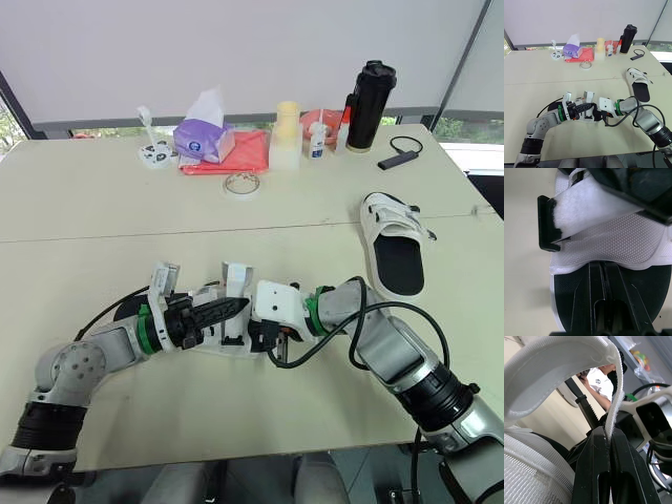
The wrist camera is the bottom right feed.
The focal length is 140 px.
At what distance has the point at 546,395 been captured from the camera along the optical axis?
0.101m

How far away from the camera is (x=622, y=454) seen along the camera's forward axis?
0.064 meters

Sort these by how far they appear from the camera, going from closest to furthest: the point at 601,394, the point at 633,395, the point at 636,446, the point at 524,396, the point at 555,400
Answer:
the point at 524,396
the point at 636,446
the point at 633,395
the point at 555,400
the point at 601,394

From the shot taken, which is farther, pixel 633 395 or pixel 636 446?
pixel 633 395

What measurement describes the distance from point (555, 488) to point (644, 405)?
0.097 metres

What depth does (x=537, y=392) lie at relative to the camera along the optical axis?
0.302 feet

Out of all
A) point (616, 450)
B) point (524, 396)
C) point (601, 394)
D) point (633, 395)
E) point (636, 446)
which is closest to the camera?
point (616, 450)

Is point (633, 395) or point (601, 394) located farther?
point (601, 394)

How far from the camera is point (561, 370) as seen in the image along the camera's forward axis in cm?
9.0

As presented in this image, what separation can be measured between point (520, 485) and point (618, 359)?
8.7 cm

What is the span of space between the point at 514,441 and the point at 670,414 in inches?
4.42

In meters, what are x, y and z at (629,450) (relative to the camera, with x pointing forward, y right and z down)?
(0.066, 0.020, 0.015)

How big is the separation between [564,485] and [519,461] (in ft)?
0.092

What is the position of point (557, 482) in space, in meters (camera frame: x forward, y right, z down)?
(0.077, -0.017, 0.035)

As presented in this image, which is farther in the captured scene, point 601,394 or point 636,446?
point 601,394

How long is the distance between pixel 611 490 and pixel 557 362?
0.076m

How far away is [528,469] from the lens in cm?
7.4

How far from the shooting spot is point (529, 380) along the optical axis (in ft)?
0.265

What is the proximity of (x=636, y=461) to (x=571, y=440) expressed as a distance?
18.3 cm

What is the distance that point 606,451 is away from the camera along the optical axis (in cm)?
6.4

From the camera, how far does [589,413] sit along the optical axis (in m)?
0.169

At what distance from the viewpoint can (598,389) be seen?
1181 millimetres

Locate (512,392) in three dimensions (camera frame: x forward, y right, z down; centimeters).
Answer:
(8.0, -4.3, -1.6)
